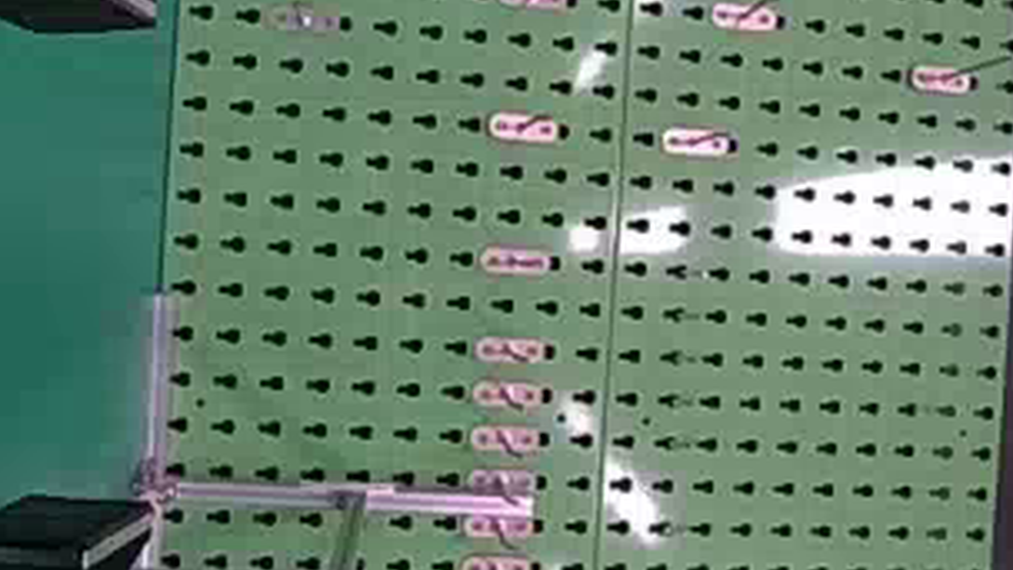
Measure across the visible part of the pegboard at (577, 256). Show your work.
Physical size ≈ 99.1 cm
Edge pixels: (168, 256), (1008, 256)
Size in the image = 1008 - 168 = 840 px
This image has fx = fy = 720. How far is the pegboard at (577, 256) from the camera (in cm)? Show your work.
Depth = focal length × physical size / size in the image = 720 × 99.1 / 840 = 84.9 cm
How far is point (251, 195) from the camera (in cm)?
78.1
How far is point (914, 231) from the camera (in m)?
0.859
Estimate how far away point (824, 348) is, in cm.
85.0
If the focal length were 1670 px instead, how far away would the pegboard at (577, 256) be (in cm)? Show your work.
Depth = focal length × physical size / size in the image = 1670 × 99.1 / 840 = 197.0 cm
